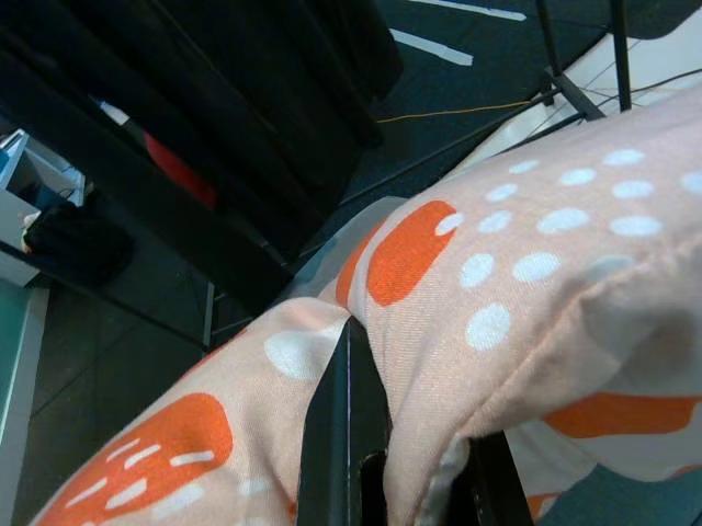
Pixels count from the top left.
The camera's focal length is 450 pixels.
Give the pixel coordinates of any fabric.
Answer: column 527, row 274
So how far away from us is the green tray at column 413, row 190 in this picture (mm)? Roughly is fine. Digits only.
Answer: Not in view
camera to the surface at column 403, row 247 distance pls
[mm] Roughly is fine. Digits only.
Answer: 86
